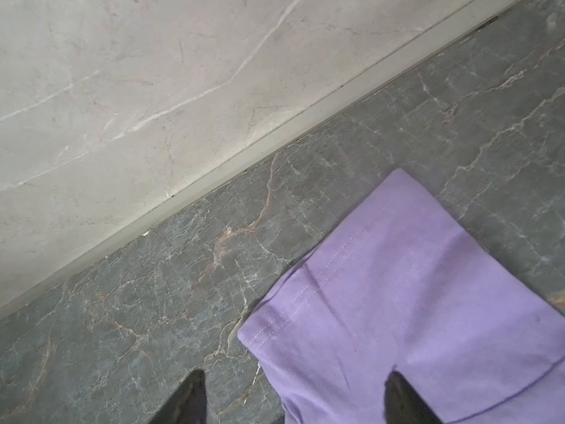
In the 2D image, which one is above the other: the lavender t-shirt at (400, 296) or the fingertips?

the lavender t-shirt at (400, 296)

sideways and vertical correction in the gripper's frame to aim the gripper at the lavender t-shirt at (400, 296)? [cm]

right: 7.0 and down: 4.4

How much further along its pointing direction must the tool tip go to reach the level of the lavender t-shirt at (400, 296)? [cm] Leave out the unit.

8.8

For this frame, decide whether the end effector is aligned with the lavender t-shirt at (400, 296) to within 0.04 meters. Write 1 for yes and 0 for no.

0

